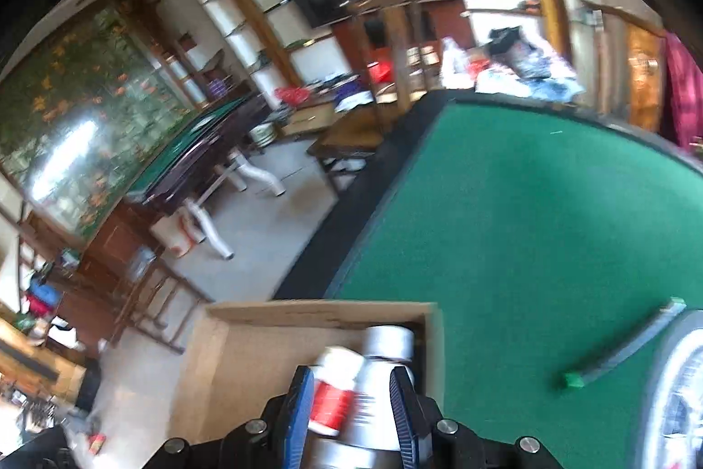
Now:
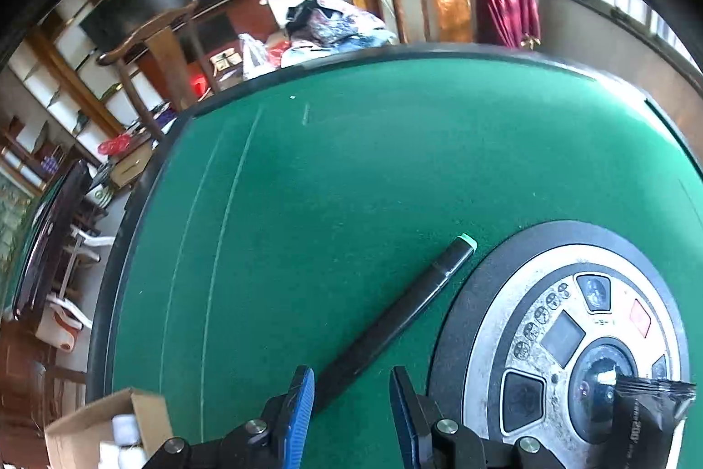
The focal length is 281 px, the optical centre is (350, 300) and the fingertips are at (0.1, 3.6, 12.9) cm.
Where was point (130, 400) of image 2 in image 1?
[422, 316]
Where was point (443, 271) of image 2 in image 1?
[664, 313]
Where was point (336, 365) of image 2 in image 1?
[593, 358]
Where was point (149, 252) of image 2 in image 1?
[411, 204]
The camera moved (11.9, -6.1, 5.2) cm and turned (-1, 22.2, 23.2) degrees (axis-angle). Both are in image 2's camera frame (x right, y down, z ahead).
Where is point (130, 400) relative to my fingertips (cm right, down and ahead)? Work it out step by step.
Match in image 1: (422, 316)
Lens distortion: too large to triangulate
Depth by eye: about 14.1 cm
Right of the camera: about -15.3 cm
Down from the camera: about 7.0 cm
Offset = (right, down, depth) - fingertips = (-15.3, 7.0, 14.1) - (0.1, 3.6, 12.9) = (-15.4, 3.4, 1.2) cm
Is that point where the fingertips would close? no
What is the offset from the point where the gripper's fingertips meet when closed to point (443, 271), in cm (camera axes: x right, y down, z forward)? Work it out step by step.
Match in image 1: (664, 313)
Lens distortion: too large to triangulate
Depth by eye: about 14.8 cm
Right of the camera: about 5.1 cm
Down from the camera: about -1.6 cm
Offset = (right, down, depth) - fingertips = (5.1, -1.6, 14.8) - (0.1, 3.6, 12.9) = (5.0, -5.2, 1.9) cm
Is that point where the fingertips would close? no
